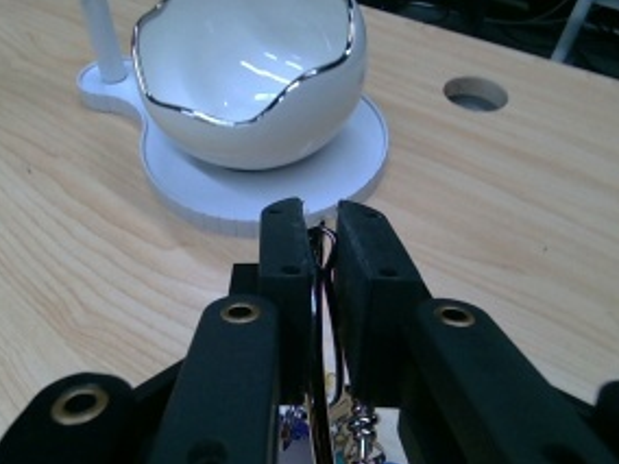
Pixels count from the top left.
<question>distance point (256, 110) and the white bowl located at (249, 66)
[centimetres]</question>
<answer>3.8 centimetres</answer>
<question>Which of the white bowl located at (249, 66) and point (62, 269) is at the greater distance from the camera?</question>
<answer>the white bowl located at (249, 66)</answer>
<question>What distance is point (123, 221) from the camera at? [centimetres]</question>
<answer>28.7 centimetres</answer>
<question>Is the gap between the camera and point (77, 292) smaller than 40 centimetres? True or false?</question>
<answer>true</answer>
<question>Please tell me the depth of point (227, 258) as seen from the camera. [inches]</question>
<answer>10.6 inches</answer>
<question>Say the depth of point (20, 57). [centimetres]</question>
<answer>41.4 centimetres</answer>
